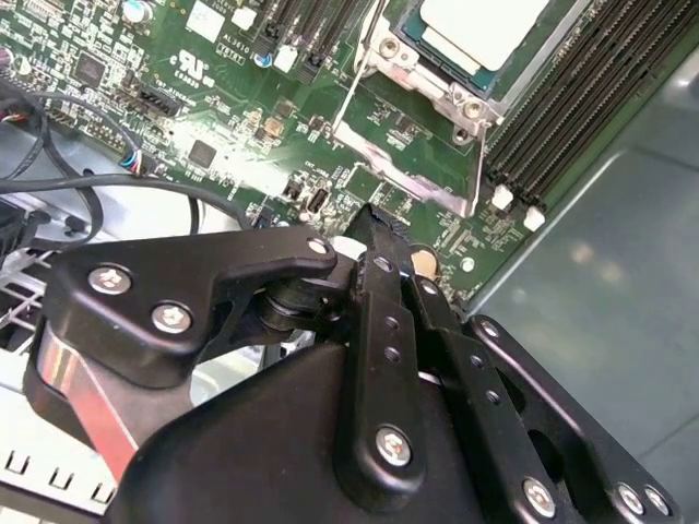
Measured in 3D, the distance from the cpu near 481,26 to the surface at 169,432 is 188 mm.
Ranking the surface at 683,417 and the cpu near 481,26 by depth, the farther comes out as the cpu near 481,26.
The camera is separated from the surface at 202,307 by 78 mm.
